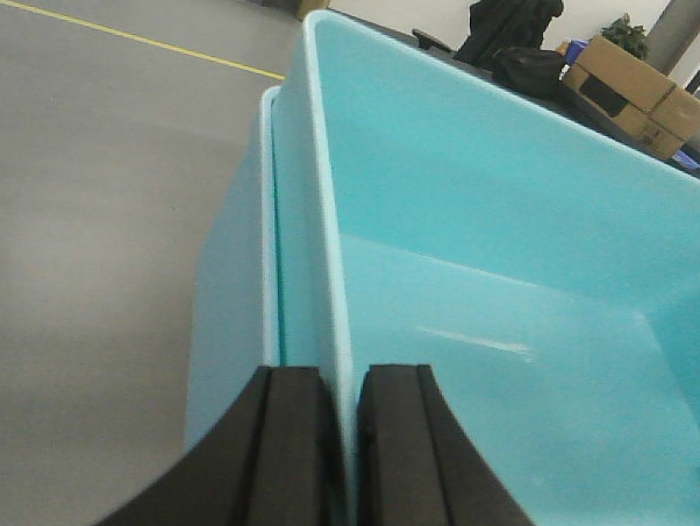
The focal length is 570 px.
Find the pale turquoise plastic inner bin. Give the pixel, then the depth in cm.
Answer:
[498,275], 33.3 cm

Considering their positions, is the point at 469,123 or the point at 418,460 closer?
the point at 418,460

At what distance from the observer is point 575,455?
0.964ft

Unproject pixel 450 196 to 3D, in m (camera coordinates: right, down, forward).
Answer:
(0.049, -0.032, 0.279)

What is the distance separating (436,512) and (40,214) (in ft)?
5.210

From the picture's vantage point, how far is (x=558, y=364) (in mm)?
318

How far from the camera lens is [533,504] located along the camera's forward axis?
10.53 inches

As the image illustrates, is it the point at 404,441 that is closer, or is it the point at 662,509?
the point at 404,441

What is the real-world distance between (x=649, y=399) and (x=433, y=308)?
0.147m

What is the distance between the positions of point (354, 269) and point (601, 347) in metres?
0.160

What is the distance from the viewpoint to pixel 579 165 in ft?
0.922

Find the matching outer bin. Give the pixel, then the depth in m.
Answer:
(226,334), 0.188 m

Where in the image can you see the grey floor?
(80, 218)

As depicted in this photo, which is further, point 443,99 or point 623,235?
point 623,235

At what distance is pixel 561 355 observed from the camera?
323mm

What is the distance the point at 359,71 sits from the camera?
230mm

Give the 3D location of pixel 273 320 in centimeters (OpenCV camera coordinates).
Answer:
(-1.9, 1.5, 14.6)

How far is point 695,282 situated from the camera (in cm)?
35.9

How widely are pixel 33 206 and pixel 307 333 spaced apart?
156.5cm

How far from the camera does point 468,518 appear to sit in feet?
0.256
